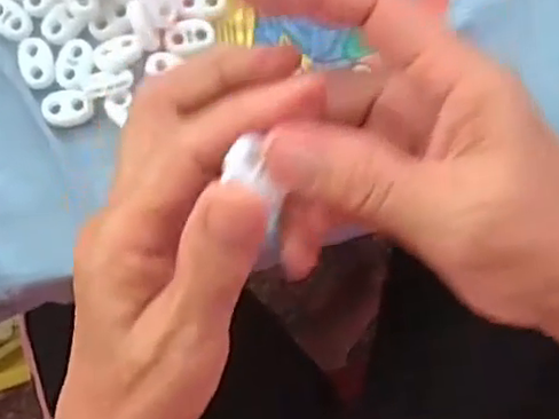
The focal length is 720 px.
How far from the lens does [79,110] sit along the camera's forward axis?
1.065 feet

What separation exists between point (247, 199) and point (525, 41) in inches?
7.34

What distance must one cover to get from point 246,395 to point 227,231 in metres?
0.32

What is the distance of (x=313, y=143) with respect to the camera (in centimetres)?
21.7

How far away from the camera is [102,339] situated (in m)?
0.23

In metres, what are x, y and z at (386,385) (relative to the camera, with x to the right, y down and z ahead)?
(0.076, 0.126, 0.511)

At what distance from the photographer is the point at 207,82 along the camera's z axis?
246mm

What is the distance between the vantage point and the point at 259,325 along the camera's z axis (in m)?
0.52

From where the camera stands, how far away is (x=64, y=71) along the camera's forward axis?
1.072ft

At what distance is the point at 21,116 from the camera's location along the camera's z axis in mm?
327

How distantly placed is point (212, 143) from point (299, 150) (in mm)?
26

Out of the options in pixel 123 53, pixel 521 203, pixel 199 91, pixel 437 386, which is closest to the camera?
pixel 521 203

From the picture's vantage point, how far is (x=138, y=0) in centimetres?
31.8

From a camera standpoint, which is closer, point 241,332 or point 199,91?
point 199,91

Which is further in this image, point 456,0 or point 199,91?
point 456,0

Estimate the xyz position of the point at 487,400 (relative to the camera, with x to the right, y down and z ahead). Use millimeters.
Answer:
(143, 132, 494)

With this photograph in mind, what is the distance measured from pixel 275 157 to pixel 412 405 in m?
0.34

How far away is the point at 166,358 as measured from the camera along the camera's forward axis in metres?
0.22

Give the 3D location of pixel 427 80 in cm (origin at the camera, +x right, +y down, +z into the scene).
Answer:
(4.6, -3.9, 22.5)

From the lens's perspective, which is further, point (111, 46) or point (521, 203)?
point (111, 46)

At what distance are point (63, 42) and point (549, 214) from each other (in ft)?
0.73

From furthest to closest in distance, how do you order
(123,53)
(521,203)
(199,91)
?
(123,53)
(199,91)
(521,203)

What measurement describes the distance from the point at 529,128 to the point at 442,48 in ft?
0.12
